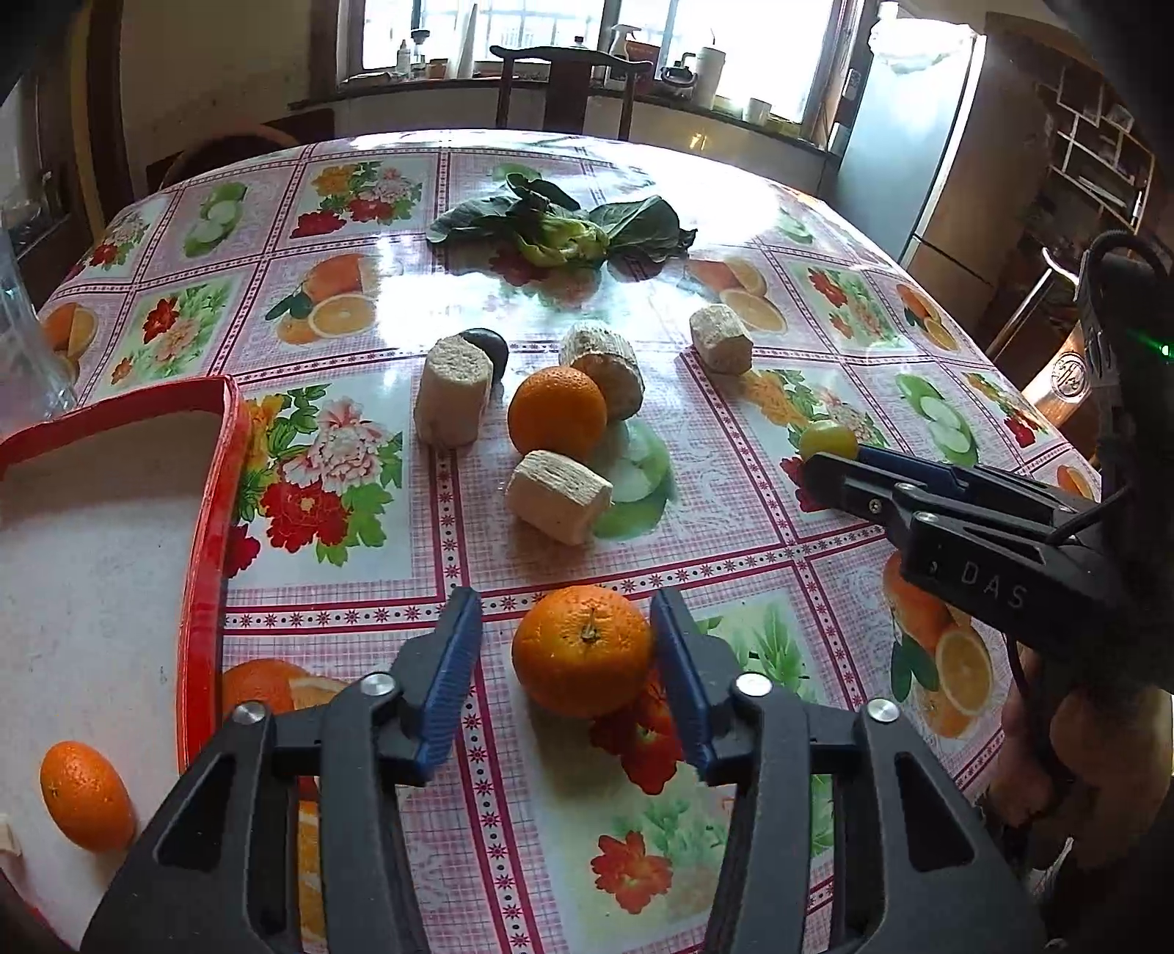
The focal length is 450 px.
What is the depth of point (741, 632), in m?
0.13
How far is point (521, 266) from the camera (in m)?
0.25
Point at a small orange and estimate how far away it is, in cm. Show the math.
Pixel: (556, 409)
Endpoints: (509, 406), (606, 417)
Span in pixels = sqrt((606 - 509)^2 + (417 - 406)^2) = 98 px
Physical span ≈ 3.3 cm
Depth = focal length * physical span / span in pixels = 450 * 3.3 / 98 = 15.2 cm
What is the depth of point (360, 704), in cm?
6.8
